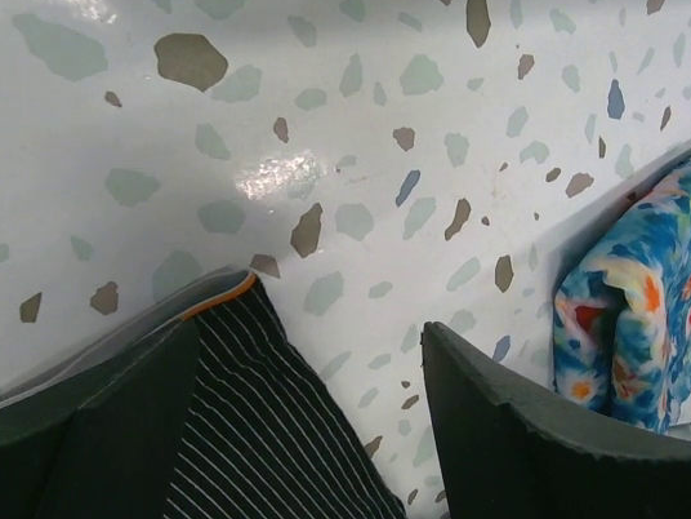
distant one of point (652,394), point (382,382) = Point (652,394)
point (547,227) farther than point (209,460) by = 6.2 centimeters
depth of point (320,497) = 23.3 centimeters
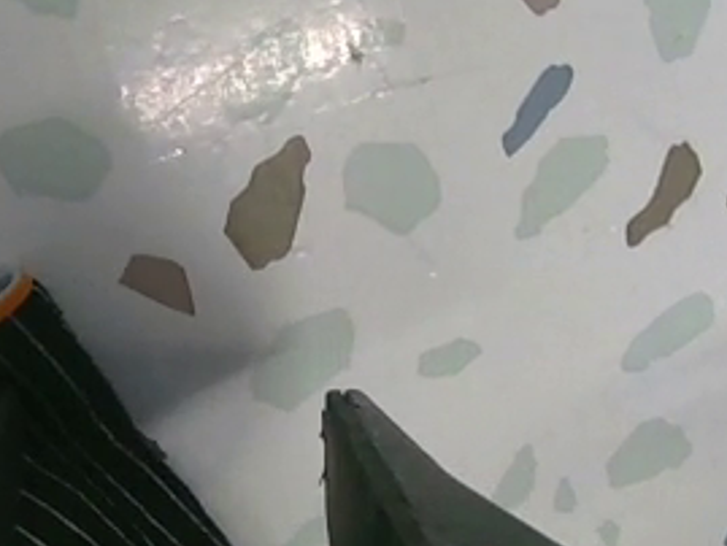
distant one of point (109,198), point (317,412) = Point (317,412)
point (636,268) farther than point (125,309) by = 4.2 centimeters
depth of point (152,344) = 15.7 centimeters
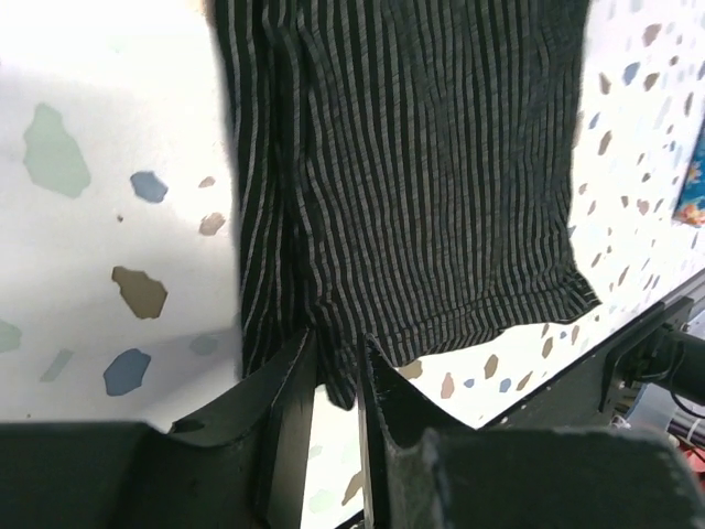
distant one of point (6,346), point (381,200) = Point (381,200)
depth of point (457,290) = 20.0 centimeters
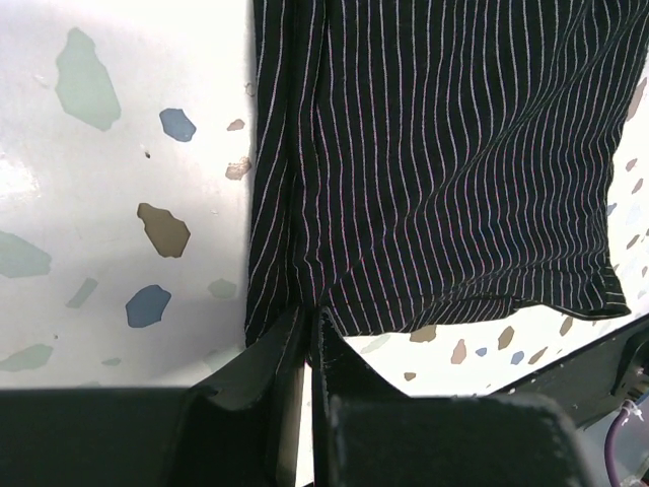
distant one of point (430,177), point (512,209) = Point (512,209)
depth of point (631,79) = 18.1 centimeters
